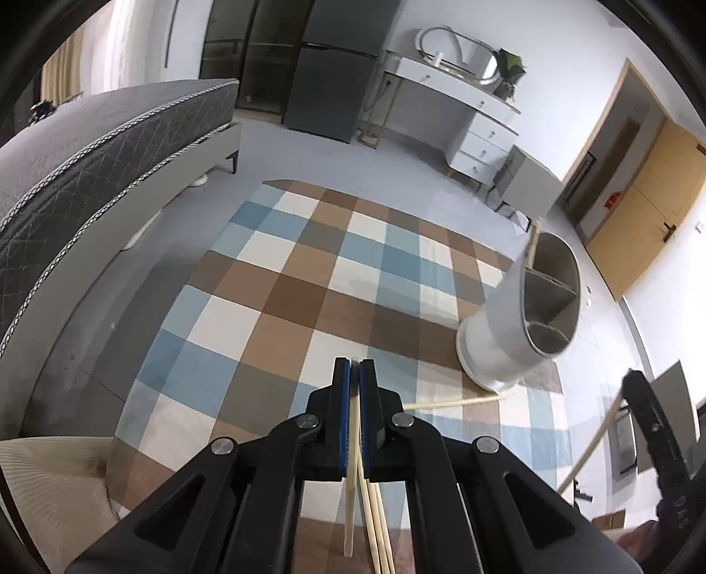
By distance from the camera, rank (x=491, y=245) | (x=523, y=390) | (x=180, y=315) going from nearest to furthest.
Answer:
(x=180, y=315) → (x=523, y=390) → (x=491, y=245)

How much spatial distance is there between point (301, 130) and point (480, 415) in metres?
1.88

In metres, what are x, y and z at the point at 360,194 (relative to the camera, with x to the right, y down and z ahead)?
(0.040, -0.495, 1.202)

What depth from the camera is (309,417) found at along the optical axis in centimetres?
7.6

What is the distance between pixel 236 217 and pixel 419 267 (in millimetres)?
292

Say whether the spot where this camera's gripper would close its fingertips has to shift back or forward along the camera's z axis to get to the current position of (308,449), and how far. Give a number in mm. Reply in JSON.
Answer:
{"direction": "back", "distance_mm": 63}

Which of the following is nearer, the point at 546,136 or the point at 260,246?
the point at 260,246

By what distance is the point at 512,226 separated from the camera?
1.60m

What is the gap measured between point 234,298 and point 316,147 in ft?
4.84

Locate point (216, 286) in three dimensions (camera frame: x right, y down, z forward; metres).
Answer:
(-0.159, -0.017, 0.291)

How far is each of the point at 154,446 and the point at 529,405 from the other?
45.1 centimetres

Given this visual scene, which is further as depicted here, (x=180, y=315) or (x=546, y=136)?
(x=546, y=136)

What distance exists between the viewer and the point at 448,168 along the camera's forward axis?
1.71 meters

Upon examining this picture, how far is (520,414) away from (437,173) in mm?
1829

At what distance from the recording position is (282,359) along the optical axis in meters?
0.26

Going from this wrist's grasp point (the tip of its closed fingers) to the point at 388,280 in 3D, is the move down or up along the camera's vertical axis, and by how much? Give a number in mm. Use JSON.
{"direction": "up", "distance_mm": 64}

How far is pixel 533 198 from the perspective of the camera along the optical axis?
4.717 ft

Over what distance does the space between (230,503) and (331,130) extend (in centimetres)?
190.5

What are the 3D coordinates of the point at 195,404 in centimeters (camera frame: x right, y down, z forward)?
(-14.4, 9.5, 20.9)

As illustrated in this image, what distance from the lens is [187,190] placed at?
0.90 m

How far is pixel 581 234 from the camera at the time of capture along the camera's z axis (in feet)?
7.67

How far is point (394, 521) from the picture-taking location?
7.44 inches

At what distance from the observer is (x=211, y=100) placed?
642mm

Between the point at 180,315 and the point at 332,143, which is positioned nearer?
the point at 180,315

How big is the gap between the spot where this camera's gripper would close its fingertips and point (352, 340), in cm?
17.1

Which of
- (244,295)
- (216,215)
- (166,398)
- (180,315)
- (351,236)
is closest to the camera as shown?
(166,398)

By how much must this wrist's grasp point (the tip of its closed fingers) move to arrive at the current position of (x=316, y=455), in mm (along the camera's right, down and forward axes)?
(-9, 7, -66)
